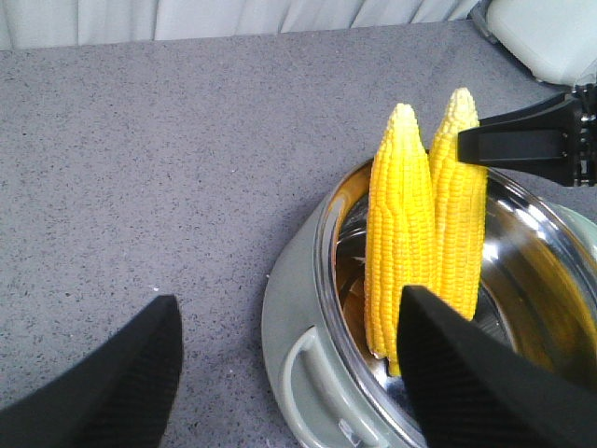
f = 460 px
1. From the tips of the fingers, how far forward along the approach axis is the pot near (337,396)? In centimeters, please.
Approximately 9.6 cm
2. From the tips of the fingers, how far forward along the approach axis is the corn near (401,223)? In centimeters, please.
Approximately 18.4 cm
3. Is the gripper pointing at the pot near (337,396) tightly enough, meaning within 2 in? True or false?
False
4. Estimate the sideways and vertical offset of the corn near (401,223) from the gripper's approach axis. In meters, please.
0.079 m to the right, 0.055 m down
